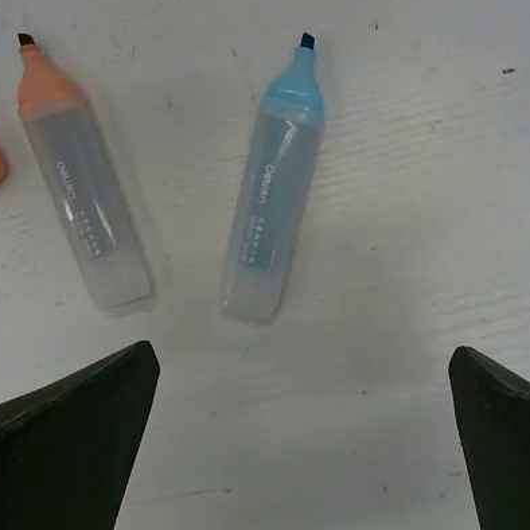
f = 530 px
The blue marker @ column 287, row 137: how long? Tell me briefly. Maybe 10.6 cm.
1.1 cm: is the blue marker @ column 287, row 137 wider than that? Yes
